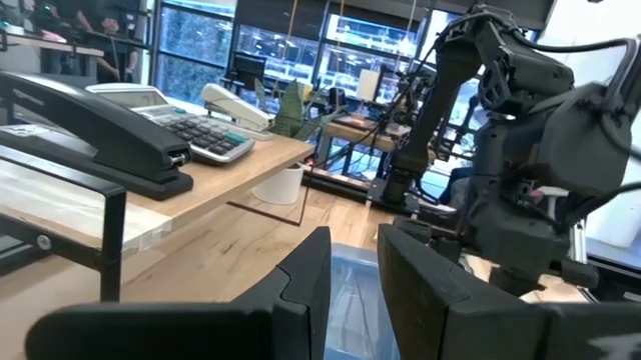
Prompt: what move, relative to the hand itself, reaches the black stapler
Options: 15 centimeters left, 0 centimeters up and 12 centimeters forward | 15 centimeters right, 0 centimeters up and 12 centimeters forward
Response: 15 centimeters left, 0 centimeters up and 12 centimeters forward

